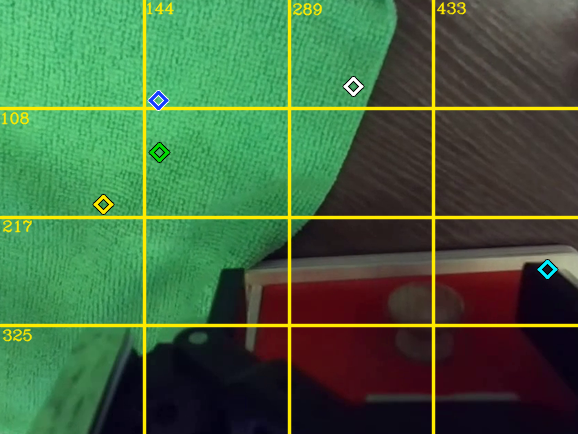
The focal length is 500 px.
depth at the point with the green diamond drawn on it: 20.0 centimetres.
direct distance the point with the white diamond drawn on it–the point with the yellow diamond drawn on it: 11.1 centimetres.
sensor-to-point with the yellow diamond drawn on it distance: 21.0 centimetres.
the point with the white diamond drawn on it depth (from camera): 18.8 centimetres.
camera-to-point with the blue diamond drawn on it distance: 19.3 centimetres.
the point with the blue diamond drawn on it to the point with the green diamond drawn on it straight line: 2.0 centimetres.
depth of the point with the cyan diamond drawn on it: 15.0 centimetres.
